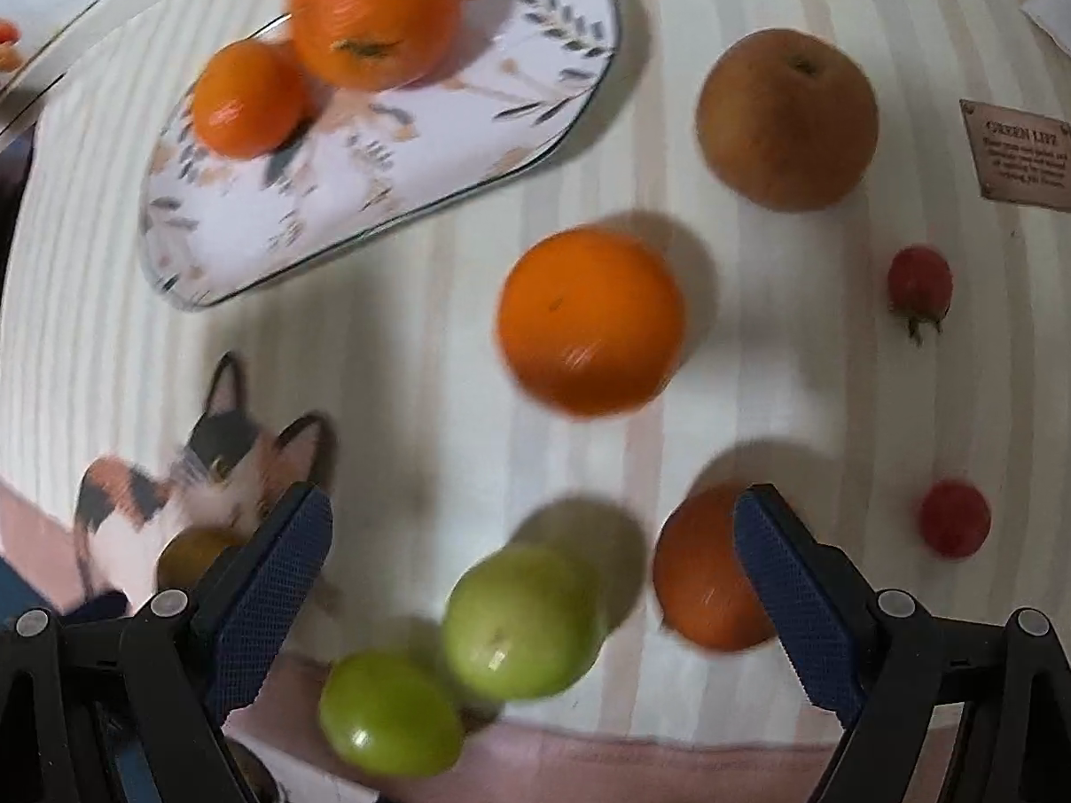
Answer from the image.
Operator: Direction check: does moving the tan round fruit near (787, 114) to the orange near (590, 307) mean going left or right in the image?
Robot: Left
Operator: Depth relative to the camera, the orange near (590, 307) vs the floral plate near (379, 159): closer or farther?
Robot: Closer
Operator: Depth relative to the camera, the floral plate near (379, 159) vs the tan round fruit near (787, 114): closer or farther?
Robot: Farther
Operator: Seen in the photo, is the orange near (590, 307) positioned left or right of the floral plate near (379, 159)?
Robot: Right
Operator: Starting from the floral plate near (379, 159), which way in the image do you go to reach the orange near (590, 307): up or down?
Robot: Down
